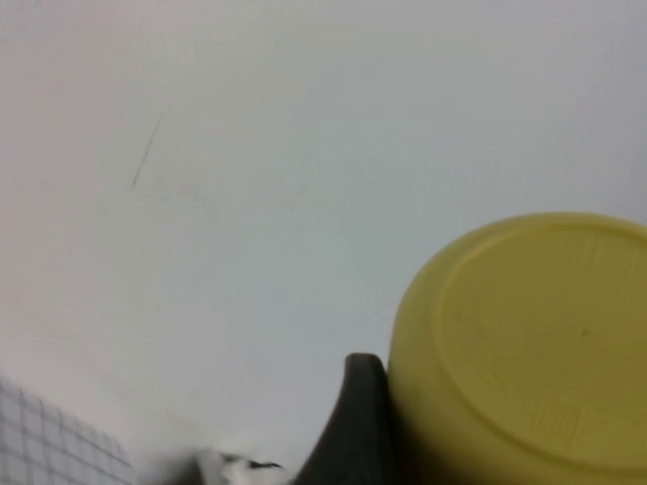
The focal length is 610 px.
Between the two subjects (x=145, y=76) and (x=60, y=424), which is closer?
(x=145, y=76)

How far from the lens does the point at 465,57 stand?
0.573m

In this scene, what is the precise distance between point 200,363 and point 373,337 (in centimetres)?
25.6

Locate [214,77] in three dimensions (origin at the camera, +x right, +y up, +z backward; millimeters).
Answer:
(-93, 145, -521)

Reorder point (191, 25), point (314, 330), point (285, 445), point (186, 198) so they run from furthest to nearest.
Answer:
point (285, 445)
point (314, 330)
point (186, 198)
point (191, 25)

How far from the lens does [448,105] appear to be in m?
0.610

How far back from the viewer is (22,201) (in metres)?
0.618

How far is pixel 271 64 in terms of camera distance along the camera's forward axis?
1.713 feet

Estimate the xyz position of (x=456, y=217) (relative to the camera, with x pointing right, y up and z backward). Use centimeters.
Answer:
(15.9, 3.8, -74.8)

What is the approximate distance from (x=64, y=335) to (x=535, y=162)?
620mm

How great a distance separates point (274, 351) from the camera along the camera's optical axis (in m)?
0.891

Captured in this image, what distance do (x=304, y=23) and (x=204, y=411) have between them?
696mm

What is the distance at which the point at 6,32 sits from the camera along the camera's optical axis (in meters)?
0.461

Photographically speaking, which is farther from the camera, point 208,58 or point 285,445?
point 285,445

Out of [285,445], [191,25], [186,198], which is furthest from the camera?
[285,445]

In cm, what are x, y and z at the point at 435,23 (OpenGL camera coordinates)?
(9.5, 19.5, -53.4)

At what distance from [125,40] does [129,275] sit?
12.61 inches

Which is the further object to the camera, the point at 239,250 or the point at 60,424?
the point at 60,424

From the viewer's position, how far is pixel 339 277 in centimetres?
78.1

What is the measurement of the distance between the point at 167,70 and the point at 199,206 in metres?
0.167

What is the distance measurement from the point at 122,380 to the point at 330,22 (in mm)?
620

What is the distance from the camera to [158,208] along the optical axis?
24.95 inches

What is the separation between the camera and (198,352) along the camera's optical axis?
86.5 centimetres
